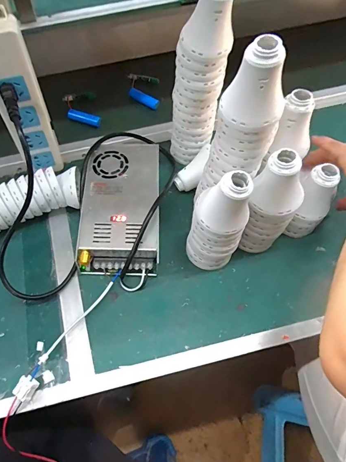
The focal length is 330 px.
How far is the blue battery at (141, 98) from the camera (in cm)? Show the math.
Edge pixels: (128, 91), (158, 106)
Physical size ≈ 6.7 cm
Size in the image = √((158 − 128)² + (106 − 91)²) = 34 px
Distance = focal length × physical size ÷ size in the image = 330 × 6.7 ÷ 34 = 65.0 cm
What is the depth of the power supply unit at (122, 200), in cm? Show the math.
Edge pixels: (116, 142), (114, 273)
Physical size ≈ 20.6 cm
Size in the image = √((116 − 114)² + (273 − 142)²) = 131 px
Distance = focal length × physical size ÷ size in the image = 330 × 20.6 ÷ 131 = 51.9 cm
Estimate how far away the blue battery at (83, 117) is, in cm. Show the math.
Edge pixels: (67, 113), (100, 123)
Physical size ≈ 6.8 cm
Size in the image = √((100 − 67)² + (123 − 113)²) = 34 px
Distance = focal length × physical size ÷ size in the image = 330 × 6.8 ÷ 34 = 66.0 cm
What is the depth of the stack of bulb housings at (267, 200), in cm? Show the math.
Edge pixels: (288, 148), (263, 251)
Physical size ≈ 13.9 cm
Size in the image = √((288 − 263)² + (251 − 148)²) = 106 px
Distance = focal length × physical size ÷ size in the image = 330 × 13.9 ÷ 106 = 43.3 cm
